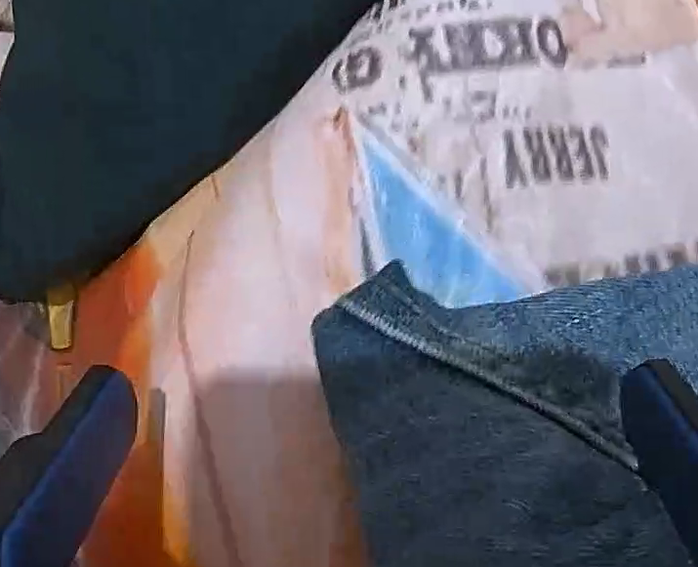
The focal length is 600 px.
range the spot at [88, 358] to the spot at [490, 221] (inches):
6.1
true distance the spot at [529, 477] to the spot at [495, 114] (inches):
3.3
camera-to-spot at [256, 382] distance (inches):
5.2
the spot at [495, 114] z-depth (inches):
5.4
the spot at [644, 59] observed depth (inches):
5.4
